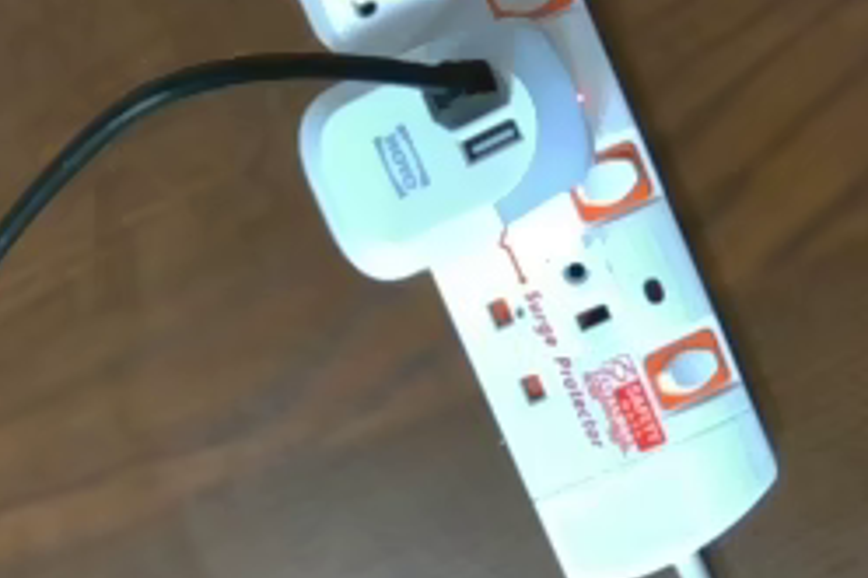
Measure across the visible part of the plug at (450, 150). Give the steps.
Actual size: about 6.6 cm
Opposite edges: (324, 207), (577, 95)
Size in pixels = sqrt((577 - 324)^2 + (207 - 95)^2) = 277 px
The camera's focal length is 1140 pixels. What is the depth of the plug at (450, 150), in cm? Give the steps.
Depth = focal length * actual size / size in pixels = 1140 * 6.6 / 277 = 27.2 cm
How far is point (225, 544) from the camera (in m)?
0.363
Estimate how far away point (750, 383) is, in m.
0.329
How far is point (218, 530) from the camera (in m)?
0.362
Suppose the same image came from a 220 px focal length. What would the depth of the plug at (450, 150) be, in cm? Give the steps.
Depth = focal length * actual size / size in pixels = 220 * 6.6 / 277 = 5.2 cm
